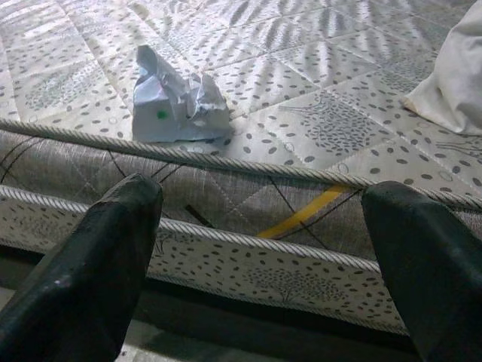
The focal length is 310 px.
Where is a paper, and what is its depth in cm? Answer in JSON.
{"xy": [176, 108], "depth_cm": 25.0}
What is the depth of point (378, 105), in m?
0.322
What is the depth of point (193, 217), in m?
0.284
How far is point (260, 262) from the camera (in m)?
0.304
